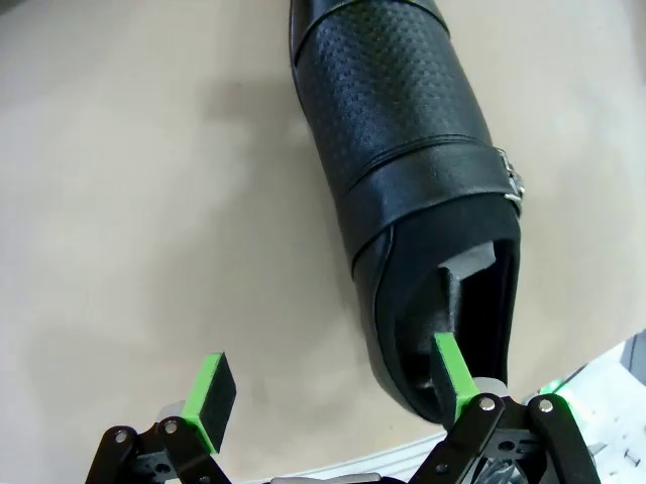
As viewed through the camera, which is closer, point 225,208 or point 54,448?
point 225,208

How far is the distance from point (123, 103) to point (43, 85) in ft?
0.184

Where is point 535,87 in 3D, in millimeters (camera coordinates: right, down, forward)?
(147, -112, 209)

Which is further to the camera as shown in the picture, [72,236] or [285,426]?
[285,426]

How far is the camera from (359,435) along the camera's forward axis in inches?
10.57

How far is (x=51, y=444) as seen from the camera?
217 mm

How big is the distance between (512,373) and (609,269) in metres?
0.141

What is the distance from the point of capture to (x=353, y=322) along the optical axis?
0.233 meters

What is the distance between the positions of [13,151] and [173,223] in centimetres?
11.5

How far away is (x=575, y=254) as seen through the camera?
26.1 cm

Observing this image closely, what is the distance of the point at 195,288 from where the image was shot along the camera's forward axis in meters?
0.204

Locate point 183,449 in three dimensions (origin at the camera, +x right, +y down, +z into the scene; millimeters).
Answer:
(-39, 56, 85)

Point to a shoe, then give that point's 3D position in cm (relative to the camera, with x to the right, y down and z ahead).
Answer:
[404,131], at (2.9, -4.2, 12.8)

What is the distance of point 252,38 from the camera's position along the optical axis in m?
0.169

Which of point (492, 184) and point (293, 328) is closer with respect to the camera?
point (492, 184)

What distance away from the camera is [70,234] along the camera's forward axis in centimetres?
17.8

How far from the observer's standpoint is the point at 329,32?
0.140m

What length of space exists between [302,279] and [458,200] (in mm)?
118
